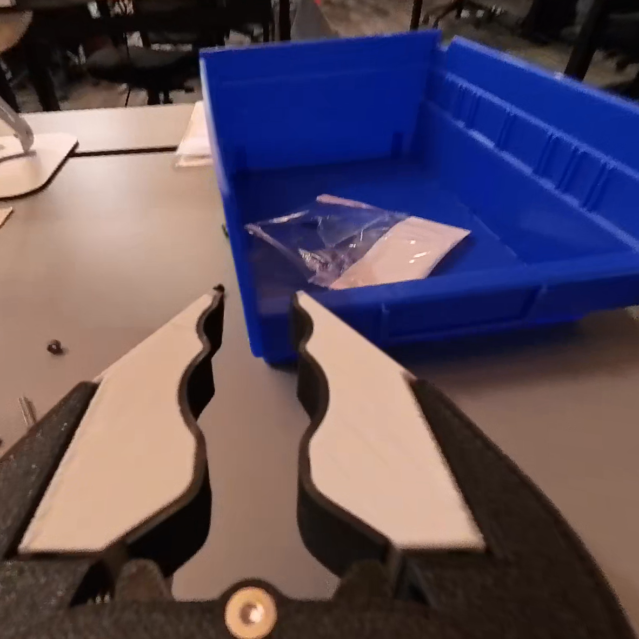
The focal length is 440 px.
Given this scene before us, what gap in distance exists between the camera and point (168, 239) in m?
0.336

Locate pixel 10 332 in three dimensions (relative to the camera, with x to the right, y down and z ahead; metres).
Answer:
(-0.197, 0.009, 0.249)

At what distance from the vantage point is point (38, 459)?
69 mm

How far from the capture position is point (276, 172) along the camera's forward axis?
42.9 centimetres

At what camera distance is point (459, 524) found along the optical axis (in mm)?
68

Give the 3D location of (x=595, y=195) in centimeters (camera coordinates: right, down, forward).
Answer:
(14.6, -6.6, 26.5)

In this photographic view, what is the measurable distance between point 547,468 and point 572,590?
0.157m

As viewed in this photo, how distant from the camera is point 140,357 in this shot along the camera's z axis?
9.7 cm

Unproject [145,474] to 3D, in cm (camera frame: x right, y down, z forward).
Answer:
(-3.0, 2.7, 6.9)

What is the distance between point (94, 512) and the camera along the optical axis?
62mm

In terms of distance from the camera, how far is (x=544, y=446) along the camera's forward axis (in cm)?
21.1

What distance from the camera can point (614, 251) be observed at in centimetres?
25.3

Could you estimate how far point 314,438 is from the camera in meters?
0.081
